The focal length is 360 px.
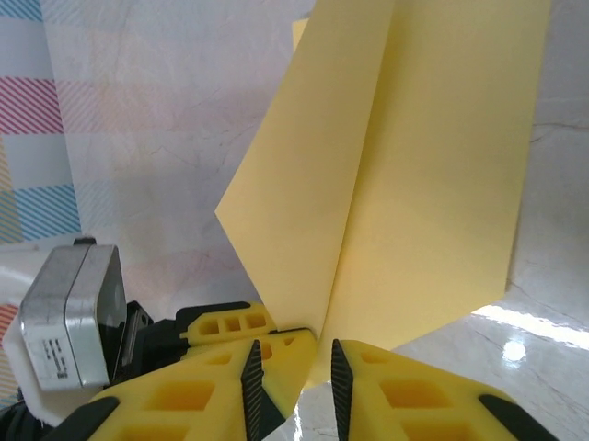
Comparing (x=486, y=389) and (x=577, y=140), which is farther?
(x=577, y=140)

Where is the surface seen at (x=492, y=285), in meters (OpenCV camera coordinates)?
(0.070, 0.022, 0.124)

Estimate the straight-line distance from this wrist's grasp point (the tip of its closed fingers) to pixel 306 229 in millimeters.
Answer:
68

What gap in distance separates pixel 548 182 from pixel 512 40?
0.04 metres

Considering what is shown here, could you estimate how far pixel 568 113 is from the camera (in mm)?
100

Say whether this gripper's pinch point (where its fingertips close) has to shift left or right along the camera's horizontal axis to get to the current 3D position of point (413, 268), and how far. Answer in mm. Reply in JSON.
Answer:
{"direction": "right", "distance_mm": 49}

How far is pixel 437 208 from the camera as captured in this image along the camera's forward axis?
134 millimetres

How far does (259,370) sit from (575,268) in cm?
9.6

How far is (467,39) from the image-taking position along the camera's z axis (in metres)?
0.12

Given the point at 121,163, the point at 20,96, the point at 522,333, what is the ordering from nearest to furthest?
1. the point at 522,333
2. the point at 121,163
3. the point at 20,96

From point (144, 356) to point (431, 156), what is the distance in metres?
0.15

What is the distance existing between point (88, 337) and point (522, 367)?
0.15m

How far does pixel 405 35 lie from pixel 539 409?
0.453ft

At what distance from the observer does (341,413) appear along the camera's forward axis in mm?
75

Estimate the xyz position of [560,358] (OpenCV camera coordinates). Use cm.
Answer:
(8.5, 4.3, 11.3)

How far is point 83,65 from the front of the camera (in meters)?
0.43

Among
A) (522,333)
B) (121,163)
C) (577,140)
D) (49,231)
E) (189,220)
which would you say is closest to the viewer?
(577,140)

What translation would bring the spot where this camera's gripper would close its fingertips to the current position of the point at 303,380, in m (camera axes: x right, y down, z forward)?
(0.005, 0.043, 0.084)

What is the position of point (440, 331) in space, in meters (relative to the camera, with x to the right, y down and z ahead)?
(0.060, 0.044, 0.143)

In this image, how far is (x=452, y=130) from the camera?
125 mm

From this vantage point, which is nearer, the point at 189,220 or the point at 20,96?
the point at 189,220

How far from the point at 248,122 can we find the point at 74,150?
0.44 metres

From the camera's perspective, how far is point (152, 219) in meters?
0.35

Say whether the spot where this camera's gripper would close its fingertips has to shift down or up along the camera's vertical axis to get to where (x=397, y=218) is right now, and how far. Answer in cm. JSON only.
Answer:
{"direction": "up", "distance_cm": 3.7}

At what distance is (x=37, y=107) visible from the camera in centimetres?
57.0

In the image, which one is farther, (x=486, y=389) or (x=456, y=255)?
(x=456, y=255)

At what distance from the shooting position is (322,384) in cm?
20.4
